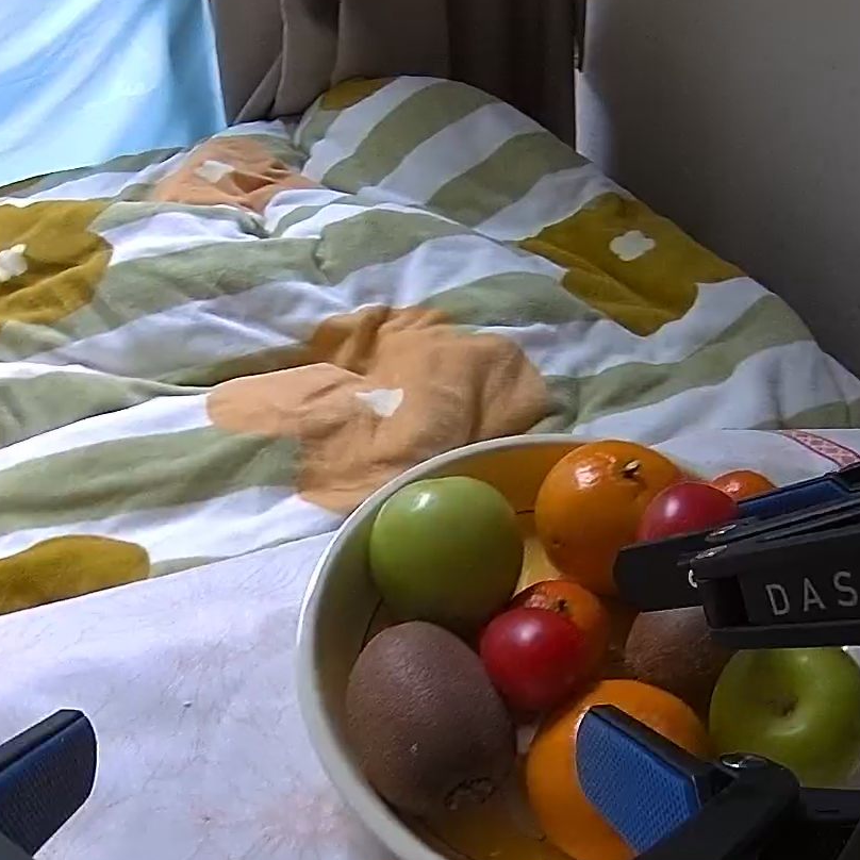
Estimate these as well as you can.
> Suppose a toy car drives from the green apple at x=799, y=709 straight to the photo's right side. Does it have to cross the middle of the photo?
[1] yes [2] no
2
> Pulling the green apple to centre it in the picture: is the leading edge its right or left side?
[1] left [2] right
1
